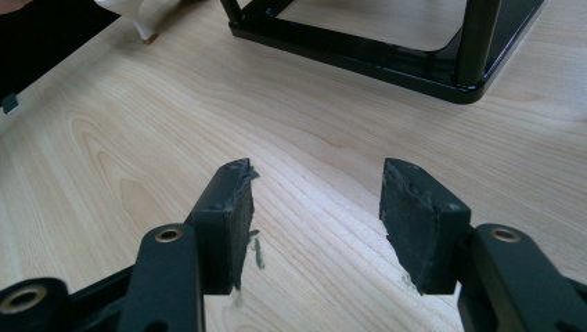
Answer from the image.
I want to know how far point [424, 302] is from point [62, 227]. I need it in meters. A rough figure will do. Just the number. 0.28
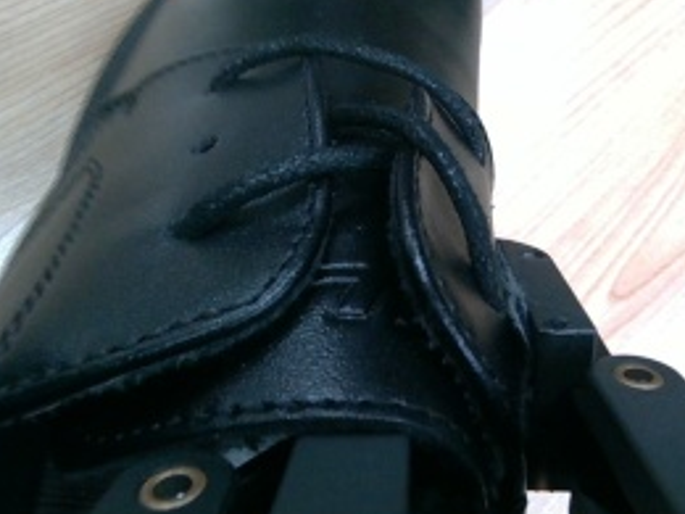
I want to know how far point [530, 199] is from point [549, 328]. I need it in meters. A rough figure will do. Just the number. 0.13
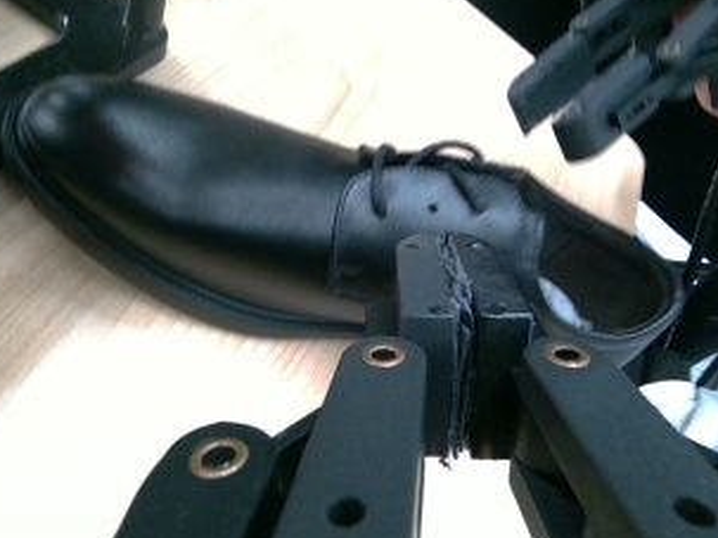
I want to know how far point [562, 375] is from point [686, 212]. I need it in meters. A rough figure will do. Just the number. 1.61
